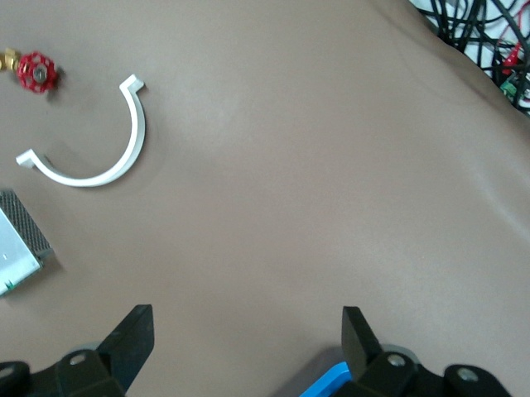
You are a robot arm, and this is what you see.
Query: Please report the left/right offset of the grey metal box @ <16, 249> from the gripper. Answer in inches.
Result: My estimate is 12.5 inches to the left.
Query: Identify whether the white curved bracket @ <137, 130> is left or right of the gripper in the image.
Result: Left, no doubt.
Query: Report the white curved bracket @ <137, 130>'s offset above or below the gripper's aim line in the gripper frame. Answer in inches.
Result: Move 5.3 inches up.
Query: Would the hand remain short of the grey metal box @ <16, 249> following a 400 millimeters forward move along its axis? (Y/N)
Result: N
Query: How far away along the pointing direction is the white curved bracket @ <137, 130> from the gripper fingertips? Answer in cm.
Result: Around 27.0 centimeters to go.
